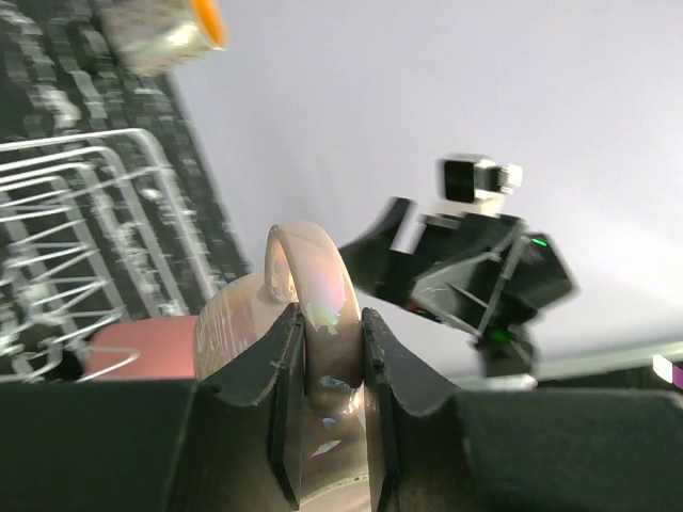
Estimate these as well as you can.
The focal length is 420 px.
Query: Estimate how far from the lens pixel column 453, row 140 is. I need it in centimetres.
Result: Roughly 71.0 centimetres.
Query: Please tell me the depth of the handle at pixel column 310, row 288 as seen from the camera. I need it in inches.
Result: Looks like 4.9 inches.
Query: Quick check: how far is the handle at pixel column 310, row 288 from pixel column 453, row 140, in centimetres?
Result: My estimate is 65.3 centimetres.
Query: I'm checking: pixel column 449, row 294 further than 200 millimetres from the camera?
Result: Yes
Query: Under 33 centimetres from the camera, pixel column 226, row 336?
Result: Yes
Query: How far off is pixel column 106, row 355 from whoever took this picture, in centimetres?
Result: Pixel column 106, row 355 sits about 34.8 centimetres away.
